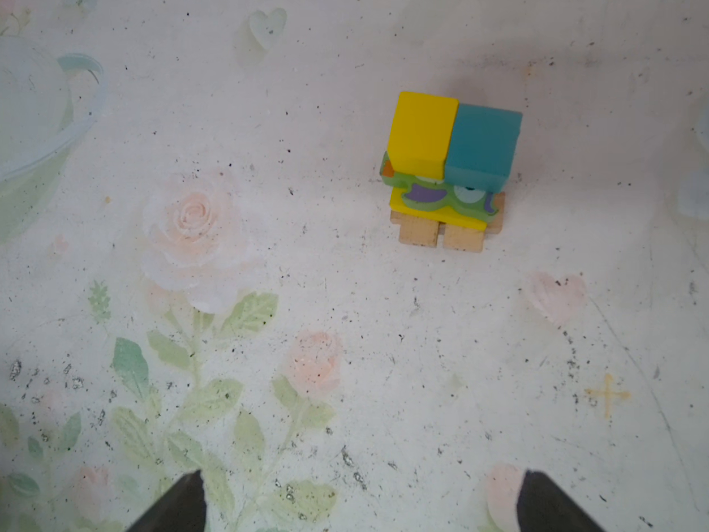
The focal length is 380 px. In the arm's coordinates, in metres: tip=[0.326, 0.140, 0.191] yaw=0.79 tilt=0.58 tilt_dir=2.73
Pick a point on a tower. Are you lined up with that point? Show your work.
Tower: at (451, 171)
Going straight down, the gripper lands at: (417, 370)
Gap right in the image: about 0.025 m
Gap up in the image: about 0.107 m
Image right, in the arm's axes = (cos(yaw), sin(yaw)) = (cos(0.79), sin(0.79)) = (0.704, 0.710)
Image up, in the arm's axes = (-sin(yaw), cos(yaw)) = (-0.710, 0.704)
Move = gap right * image right + gap up * image up = 0.025 * (0.704, 0.710) + 0.107 * (-0.710, 0.704) = (-0.058, 0.093) m
New position = tip + move = (0.326, 0.140) + (-0.058, 0.093) = (0.268, 0.233) m
Length of the move = sqrt((-0.058)^2 + 0.093^2) = 0.110 m
Lined up (within 0.02 m)? 0.110 >= 0.02, so no
